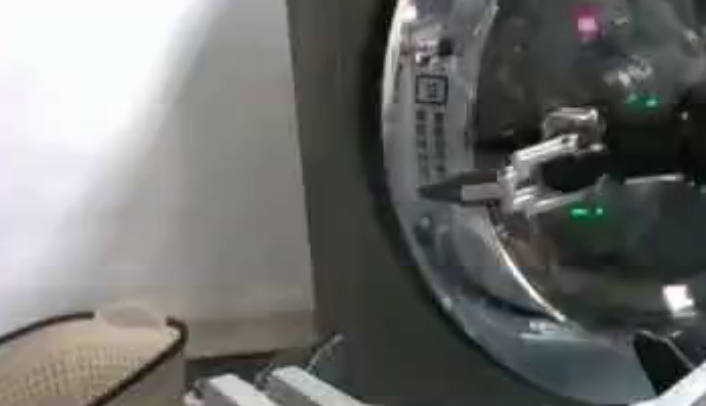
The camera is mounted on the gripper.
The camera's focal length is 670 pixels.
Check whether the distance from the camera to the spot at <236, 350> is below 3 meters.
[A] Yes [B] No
A
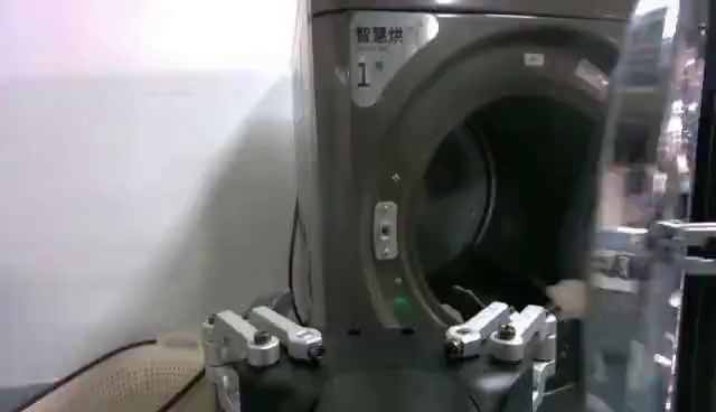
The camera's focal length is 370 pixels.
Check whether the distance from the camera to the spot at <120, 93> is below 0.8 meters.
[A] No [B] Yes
A
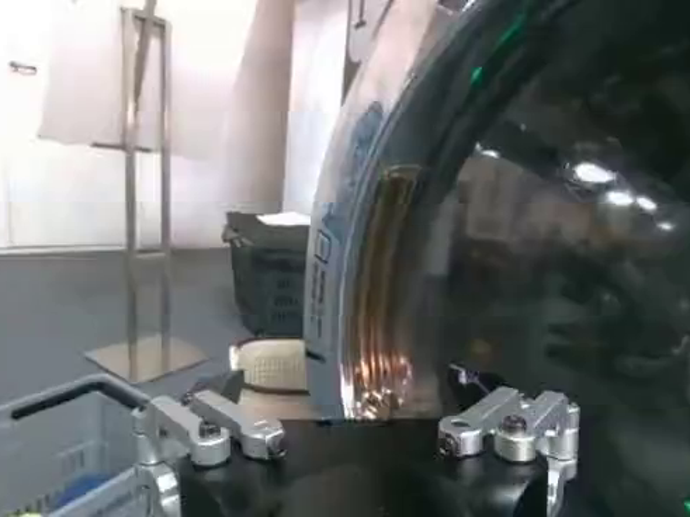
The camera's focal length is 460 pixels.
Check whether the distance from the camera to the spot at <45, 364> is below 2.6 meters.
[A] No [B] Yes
B
